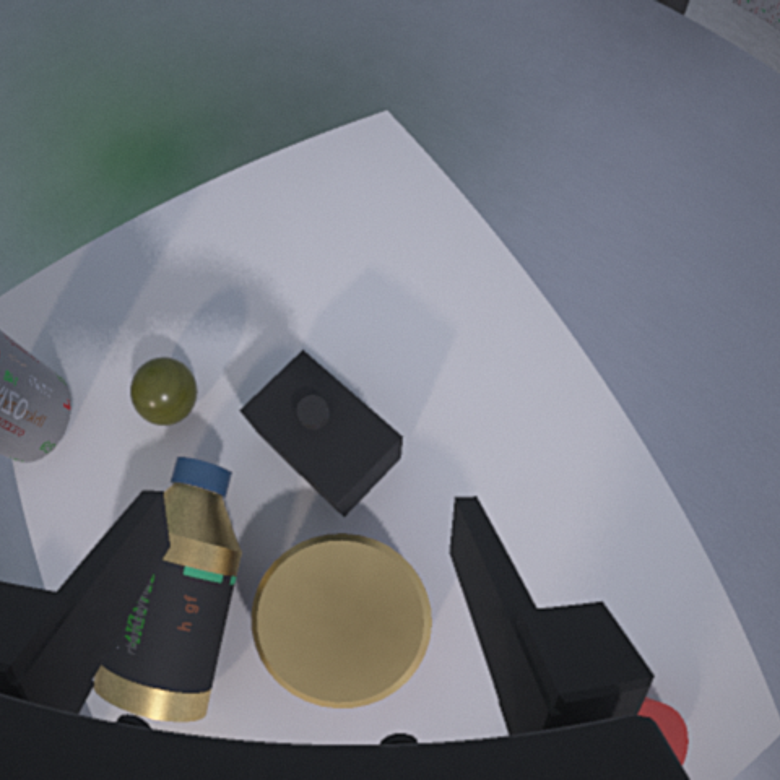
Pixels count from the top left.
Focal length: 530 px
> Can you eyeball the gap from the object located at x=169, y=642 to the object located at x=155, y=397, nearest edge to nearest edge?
27 millimeters
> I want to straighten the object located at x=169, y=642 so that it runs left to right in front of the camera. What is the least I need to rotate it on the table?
80 degrees
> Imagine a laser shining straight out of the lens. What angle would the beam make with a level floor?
69 degrees
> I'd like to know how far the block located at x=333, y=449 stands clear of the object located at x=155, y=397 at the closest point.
37 millimeters
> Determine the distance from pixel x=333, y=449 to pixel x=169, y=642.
118 millimeters
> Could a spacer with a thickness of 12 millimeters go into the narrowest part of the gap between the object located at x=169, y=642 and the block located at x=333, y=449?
yes
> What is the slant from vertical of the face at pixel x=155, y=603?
81 degrees
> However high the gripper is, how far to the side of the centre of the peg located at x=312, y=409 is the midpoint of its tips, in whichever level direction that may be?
66 millimeters
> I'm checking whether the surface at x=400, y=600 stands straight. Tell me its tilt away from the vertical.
90 degrees
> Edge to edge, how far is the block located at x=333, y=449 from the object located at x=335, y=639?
11 millimeters
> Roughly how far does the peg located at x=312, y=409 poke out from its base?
8 millimeters
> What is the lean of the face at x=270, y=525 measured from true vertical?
90 degrees
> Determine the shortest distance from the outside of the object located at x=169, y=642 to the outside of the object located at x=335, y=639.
12 millimeters
